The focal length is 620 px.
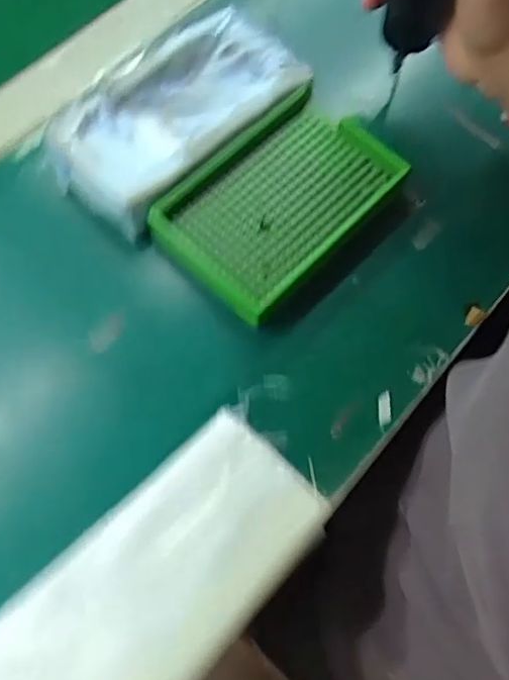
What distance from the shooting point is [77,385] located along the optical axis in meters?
0.56

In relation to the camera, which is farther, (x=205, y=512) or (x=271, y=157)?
(x=271, y=157)

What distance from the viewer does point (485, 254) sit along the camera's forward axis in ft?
1.29

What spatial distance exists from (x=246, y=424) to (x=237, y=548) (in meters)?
0.07

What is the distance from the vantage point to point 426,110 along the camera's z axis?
0.42 m

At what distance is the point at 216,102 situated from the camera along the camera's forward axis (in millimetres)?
408

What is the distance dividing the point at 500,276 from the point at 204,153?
19.8 centimetres

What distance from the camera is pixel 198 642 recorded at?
30.1 centimetres

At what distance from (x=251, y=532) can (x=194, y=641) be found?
0.06 metres

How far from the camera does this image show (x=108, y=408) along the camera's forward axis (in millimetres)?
578

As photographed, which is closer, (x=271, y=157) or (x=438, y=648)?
(x=438, y=648)

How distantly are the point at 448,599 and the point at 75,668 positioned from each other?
0.614 feet

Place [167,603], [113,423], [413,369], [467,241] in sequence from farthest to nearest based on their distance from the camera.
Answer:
1. [113,423]
2. [467,241]
3. [413,369]
4. [167,603]

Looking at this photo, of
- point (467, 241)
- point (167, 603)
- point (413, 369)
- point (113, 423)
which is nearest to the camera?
point (167, 603)

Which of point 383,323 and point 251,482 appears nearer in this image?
point 251,482

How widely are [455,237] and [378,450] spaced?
151mm

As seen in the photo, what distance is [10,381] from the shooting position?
52.0cm

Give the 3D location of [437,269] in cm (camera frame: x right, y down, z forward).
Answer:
(11.5, -4.4, 38.6)

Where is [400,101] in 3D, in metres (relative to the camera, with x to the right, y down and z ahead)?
(0.099, -0.161, 0.423)

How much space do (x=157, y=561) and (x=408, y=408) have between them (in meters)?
0.16

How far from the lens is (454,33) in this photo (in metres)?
0.36

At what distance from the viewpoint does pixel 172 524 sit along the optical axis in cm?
31.9

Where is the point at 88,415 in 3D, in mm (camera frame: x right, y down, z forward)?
(-153, 71, 571)
